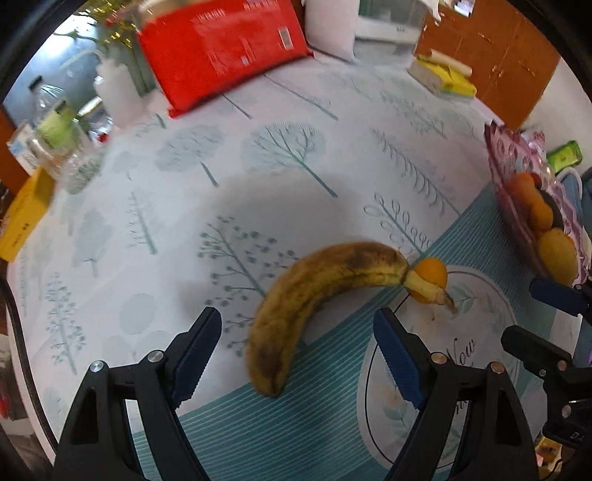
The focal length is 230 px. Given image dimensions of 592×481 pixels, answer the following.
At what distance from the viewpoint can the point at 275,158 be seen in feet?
0.701

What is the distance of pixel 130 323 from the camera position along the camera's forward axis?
14.8 cm

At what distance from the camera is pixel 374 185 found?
20.4 cm

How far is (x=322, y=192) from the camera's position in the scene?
198 mm

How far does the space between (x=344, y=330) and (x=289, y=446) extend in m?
0.098

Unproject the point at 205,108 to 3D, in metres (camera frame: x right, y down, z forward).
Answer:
(-0.125, -0.201, 0.257)

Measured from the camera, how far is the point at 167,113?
0.259m

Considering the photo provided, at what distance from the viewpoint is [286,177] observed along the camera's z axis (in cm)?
20.4

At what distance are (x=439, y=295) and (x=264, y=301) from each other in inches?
4.55

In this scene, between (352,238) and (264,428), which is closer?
(264,428)

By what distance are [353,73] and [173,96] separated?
1.001ft

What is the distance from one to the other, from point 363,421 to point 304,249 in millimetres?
141

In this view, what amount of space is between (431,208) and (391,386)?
0.553 feet

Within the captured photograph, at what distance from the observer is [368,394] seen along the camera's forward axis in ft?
0.439

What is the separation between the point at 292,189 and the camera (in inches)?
7.83

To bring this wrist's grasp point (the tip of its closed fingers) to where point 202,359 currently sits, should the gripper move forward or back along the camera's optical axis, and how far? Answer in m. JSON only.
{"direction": "back", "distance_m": 0.044}

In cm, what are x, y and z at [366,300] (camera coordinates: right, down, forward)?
(5.3, 3.7, 16.1)

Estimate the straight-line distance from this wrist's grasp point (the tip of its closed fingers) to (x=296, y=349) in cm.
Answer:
3.8

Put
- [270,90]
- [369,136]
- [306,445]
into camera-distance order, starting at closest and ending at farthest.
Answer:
[306,445], [369,136], [270,90]

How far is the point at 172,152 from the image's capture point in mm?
221

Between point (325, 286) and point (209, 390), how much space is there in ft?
0.369

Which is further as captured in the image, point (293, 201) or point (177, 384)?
point (293, 201)

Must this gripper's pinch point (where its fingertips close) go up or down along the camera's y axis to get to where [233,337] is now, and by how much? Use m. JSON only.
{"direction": "down", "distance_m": 0.027}

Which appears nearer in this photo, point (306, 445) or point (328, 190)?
point (306, 445)

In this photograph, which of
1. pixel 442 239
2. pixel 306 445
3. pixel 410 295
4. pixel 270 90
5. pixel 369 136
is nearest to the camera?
pixel 306 445

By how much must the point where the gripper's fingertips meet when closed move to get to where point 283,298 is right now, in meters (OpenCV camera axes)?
(-0.006, -0.007, 0.001)

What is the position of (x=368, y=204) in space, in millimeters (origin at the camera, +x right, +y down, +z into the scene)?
(67, -41, 194)
